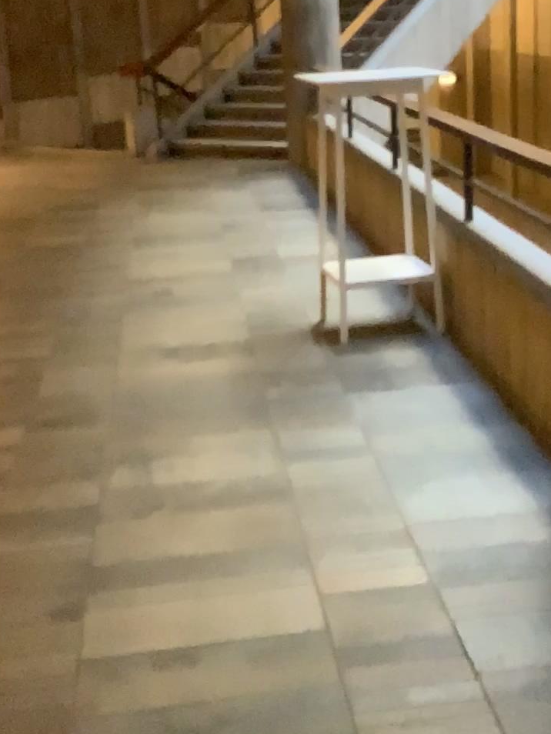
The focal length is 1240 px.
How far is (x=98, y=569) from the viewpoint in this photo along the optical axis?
350 centimetres

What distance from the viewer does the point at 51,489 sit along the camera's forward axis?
13.5 feet

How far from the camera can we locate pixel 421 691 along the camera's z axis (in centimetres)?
279

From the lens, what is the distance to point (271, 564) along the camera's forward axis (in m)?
3.47

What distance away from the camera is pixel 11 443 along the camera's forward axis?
14.9ft

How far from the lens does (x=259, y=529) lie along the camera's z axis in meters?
3.70

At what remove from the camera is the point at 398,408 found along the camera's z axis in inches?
184

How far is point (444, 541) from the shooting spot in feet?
11.6

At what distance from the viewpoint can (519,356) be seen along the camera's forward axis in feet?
14.1
